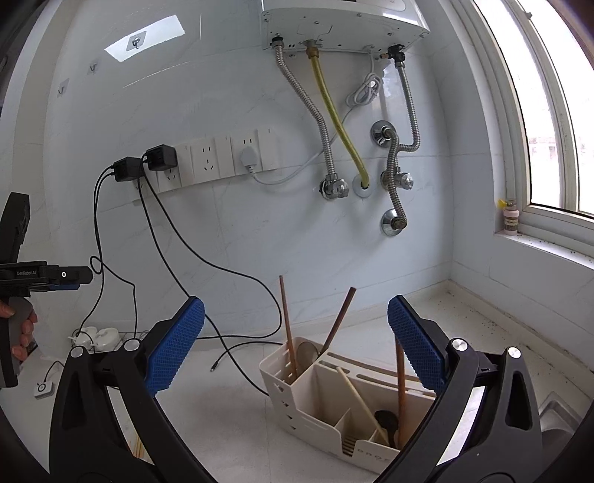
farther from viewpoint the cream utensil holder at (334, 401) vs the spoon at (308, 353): The spoon
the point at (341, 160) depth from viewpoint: 459 millimetres
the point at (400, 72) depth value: 375 millimetres
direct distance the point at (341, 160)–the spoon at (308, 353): 373 millimetres
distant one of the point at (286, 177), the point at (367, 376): The point at (286, 177)
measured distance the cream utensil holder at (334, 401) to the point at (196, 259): 393 millimetres
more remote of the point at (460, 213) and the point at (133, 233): The point at (460, 213)
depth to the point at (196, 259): 470 millimetres
